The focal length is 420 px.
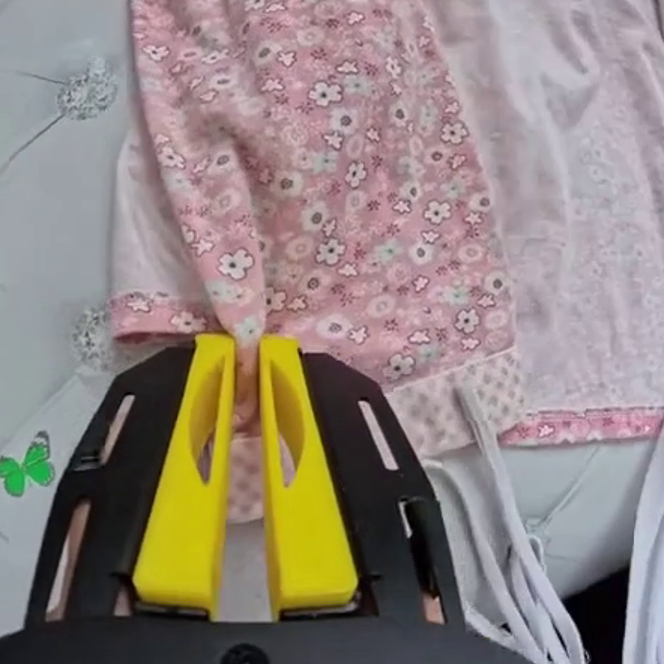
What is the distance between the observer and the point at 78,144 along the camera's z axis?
173 mm

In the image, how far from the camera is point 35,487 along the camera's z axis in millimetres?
157

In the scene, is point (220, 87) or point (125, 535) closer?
point (125, 535)

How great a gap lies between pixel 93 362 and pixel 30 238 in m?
0.070

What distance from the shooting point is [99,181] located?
0.571 feet

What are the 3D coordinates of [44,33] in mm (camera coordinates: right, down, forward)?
(-158, -177, 171)

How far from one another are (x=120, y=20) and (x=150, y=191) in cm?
11.8

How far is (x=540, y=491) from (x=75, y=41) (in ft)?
1.147

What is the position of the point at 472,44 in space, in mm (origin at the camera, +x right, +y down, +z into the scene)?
(87, -162, 207)

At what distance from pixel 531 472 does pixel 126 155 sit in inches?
10.01

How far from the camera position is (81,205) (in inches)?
6.76

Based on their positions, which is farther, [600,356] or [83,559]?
[600,356]

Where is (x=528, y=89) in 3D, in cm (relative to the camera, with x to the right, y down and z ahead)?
(11.8, -13.7, 21.1)

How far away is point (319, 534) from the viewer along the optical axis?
0.231ft

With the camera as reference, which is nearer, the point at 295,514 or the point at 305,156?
the point at 295,514

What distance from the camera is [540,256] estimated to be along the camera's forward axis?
210mm

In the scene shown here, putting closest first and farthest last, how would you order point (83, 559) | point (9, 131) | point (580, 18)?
1. point (83, 559)
2. point (9, 131)
3. point (580, 18)

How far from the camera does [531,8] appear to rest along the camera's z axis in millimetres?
221

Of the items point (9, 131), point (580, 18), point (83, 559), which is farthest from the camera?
point (580, 18)

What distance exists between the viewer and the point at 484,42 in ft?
0.682

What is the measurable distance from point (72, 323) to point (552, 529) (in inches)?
10.40

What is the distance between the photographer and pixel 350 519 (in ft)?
0.242

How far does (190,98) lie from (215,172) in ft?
0.145
